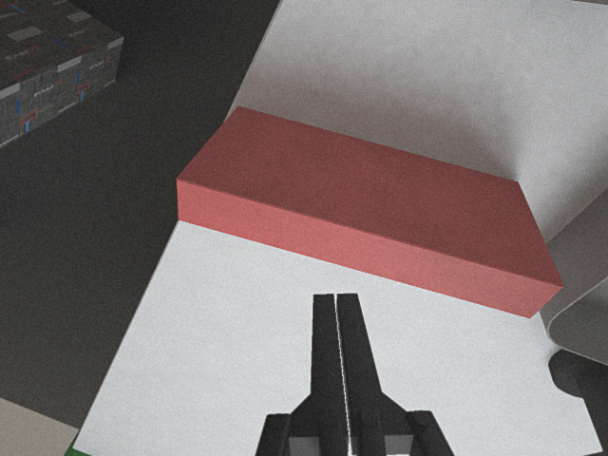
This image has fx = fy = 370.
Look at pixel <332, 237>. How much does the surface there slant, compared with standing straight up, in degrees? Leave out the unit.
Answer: 90
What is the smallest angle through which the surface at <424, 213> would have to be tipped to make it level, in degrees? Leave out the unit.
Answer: 90
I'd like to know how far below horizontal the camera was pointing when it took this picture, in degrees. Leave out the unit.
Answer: 49
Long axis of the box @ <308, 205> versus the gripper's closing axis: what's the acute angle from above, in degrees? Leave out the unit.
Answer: 13
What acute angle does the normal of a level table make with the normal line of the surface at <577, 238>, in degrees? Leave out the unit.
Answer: 90
